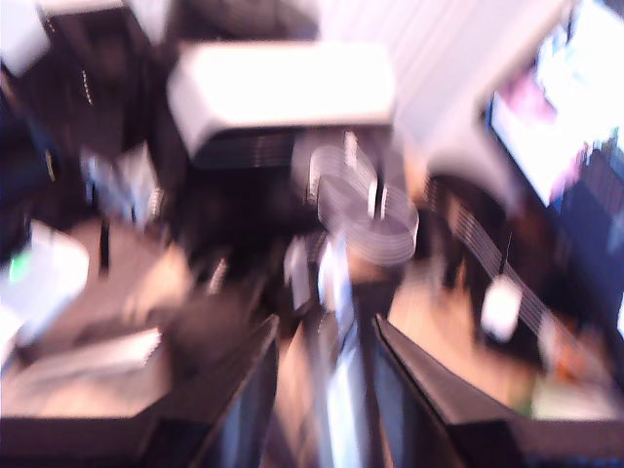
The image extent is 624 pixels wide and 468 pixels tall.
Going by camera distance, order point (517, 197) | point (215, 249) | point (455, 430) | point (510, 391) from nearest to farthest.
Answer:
point (455, 430) → point (215, 249) → point (510, 391) → point (517, 197)

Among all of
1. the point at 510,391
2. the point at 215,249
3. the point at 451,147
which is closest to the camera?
the point at 215,249

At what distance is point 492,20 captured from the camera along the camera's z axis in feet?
2.471

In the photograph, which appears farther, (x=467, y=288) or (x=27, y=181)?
(x=467, y=288)

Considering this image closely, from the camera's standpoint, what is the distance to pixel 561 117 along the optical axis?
1.979 ft

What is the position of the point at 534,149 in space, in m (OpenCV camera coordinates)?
(0.311, -0.121, 0.640)

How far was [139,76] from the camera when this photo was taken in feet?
0.664

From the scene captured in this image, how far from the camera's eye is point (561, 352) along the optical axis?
596 mm

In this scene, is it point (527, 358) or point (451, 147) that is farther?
point (451, 147)

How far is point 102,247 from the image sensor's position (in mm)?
438

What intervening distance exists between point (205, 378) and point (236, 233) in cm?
9.9

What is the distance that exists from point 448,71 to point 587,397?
58.3cm

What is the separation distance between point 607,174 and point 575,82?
0.135 m

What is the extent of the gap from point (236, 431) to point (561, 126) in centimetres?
64.8

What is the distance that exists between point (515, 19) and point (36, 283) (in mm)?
782

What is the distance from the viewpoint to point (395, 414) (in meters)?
0.105

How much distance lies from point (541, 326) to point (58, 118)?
2.098 ft

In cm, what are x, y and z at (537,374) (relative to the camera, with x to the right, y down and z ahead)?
(29.4, 18.9, 59.8)

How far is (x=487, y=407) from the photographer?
8.2 cm

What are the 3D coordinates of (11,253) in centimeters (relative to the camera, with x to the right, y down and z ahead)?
(-26.0, 1.7, 37.7)

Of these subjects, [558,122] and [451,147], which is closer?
[558,122]

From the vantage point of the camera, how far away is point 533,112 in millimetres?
648

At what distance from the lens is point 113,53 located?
0.202 metres
